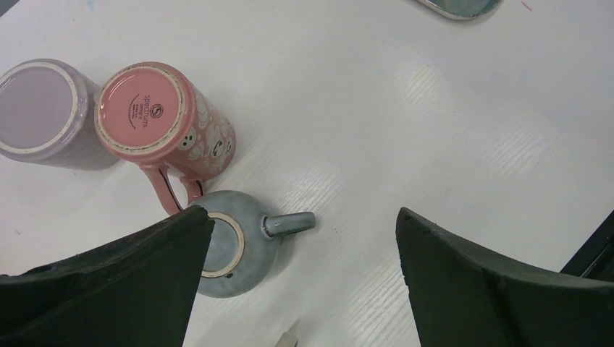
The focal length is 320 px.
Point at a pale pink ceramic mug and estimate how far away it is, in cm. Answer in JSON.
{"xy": [163, 129], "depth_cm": 24.8}
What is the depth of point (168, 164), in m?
0.27
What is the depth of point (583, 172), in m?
0.33
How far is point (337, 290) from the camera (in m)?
0.33
